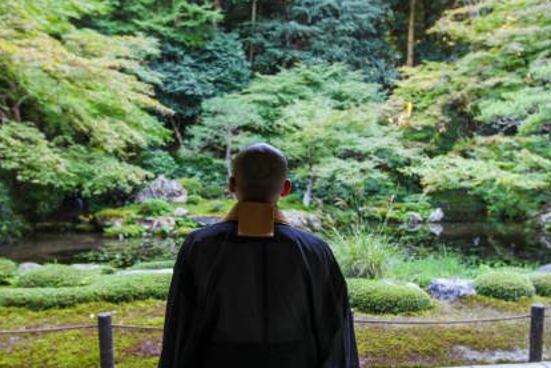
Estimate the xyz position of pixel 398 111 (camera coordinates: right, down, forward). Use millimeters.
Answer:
(2836, -1665, 10295)

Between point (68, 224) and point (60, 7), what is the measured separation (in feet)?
17.4

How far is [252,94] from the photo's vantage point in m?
10.3

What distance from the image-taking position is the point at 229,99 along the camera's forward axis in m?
10.1

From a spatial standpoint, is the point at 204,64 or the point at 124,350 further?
the point at 204,64

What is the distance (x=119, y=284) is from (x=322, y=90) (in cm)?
804

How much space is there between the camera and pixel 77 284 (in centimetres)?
404

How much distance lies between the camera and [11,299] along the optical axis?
11.4ft

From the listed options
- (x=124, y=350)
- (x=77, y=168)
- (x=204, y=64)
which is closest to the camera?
(x=124, y=350)

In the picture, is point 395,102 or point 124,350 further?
point 395,102

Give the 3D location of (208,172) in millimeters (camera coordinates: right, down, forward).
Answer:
(-1842, -298, 11443)

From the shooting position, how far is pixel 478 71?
8.56 meters

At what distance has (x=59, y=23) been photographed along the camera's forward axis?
546cm

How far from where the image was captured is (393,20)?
46.2 feet

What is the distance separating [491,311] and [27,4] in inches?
214

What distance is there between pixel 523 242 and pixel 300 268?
8.70 metres

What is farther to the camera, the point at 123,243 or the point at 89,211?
the point at 89,211

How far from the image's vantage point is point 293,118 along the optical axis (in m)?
9.02

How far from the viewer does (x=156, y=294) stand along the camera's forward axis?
12.3 ft

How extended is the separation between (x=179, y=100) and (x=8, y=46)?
807cm

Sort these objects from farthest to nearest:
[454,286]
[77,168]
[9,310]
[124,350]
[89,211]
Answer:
[89,211] > [77,168] > [454,286] > [9,310] > [124,350]

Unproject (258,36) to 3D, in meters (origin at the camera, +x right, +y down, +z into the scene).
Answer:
(-0.54, -4.41, 13.13)

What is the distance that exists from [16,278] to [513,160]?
710 centimetres
